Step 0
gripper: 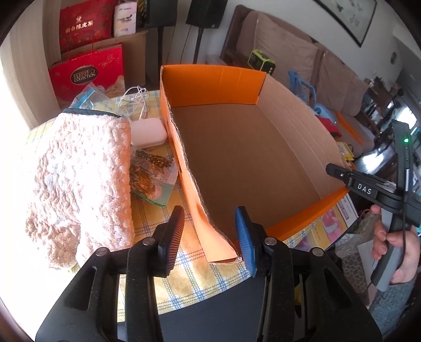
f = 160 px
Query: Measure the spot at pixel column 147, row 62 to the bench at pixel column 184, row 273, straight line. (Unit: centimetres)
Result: 103.6 centimeters
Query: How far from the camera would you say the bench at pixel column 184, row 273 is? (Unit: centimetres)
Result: 15.7 centimeters
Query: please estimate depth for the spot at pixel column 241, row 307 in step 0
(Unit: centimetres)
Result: 14.5 centimeters
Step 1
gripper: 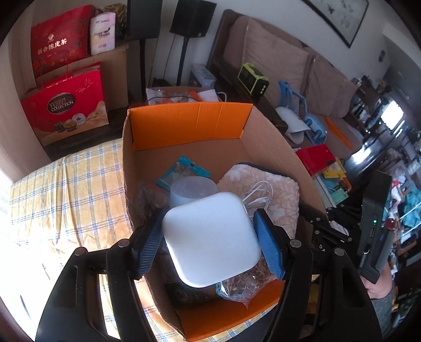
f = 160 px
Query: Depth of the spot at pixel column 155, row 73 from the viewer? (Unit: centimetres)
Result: 82.4 centimeters
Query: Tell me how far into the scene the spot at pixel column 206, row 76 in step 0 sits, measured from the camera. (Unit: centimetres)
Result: 28.0 centimeters
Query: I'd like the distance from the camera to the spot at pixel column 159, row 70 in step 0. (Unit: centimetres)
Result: 78.3 centimeters
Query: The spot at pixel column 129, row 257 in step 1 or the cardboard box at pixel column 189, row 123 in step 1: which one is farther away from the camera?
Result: the cardboard box at pixel column 189, row 123 in step 1
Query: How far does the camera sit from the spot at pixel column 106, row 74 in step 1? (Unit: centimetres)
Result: 43.0 centimeters
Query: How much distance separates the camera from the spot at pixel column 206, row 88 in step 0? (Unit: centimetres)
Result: 30.1 centimeters
